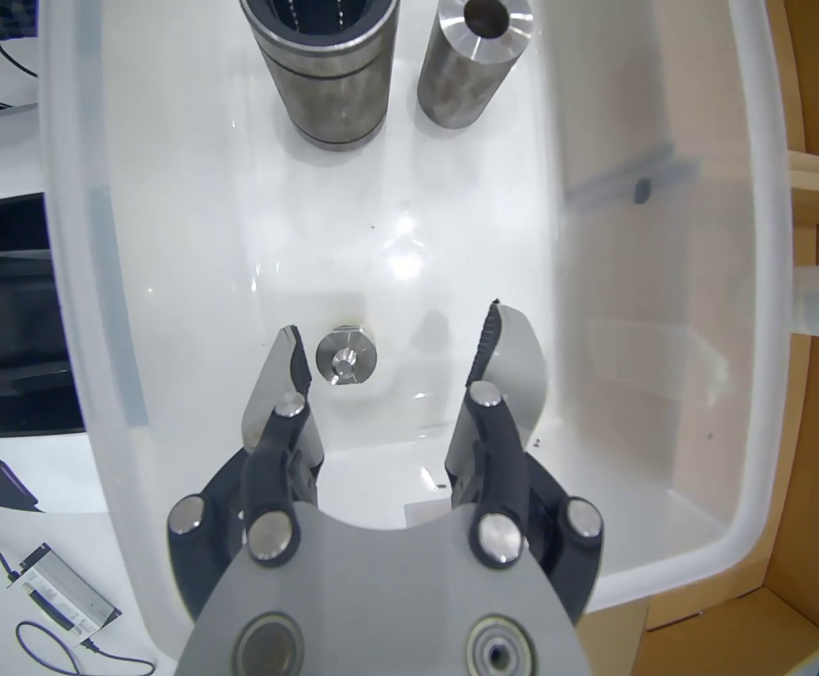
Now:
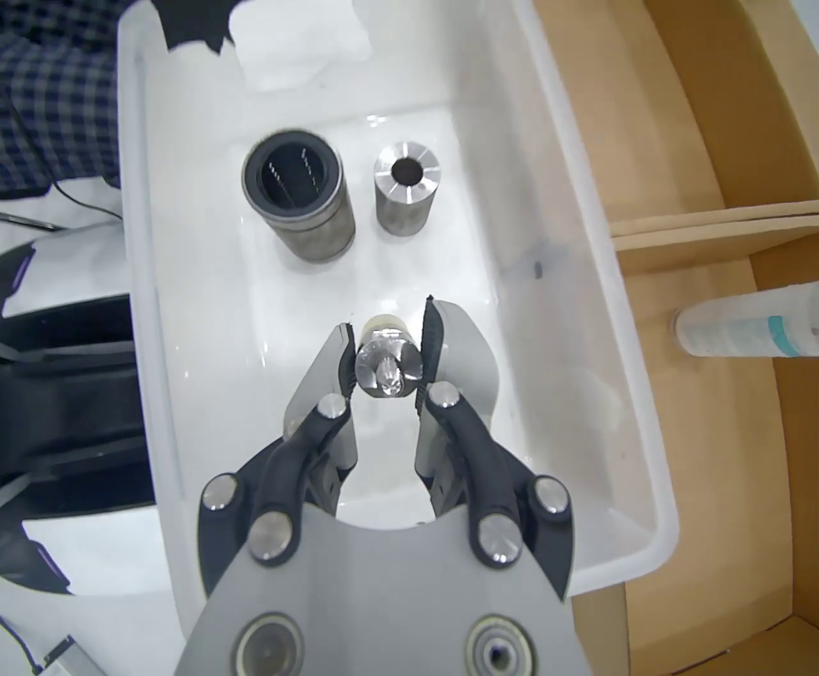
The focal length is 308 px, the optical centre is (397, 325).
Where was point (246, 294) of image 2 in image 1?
[231, 184]
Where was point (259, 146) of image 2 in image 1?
out of view
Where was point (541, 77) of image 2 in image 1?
out of view
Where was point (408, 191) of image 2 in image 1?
[483, 46]
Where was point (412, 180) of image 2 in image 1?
[490, 32]
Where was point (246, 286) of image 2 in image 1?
[232, 173]
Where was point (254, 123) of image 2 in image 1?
out of view
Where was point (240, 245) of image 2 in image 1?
[223, 113]
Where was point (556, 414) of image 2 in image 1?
[615, 375]
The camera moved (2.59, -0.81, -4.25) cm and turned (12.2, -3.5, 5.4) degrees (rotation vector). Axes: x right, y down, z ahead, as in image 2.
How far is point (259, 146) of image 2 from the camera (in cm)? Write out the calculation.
Same point in image 1: out of view, so can't triangulate
Depth ≈ 15.4 cm
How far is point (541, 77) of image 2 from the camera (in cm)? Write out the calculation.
Same point in image 1: out of view, so can't triangulate
Depth ≈ 13.0 cm
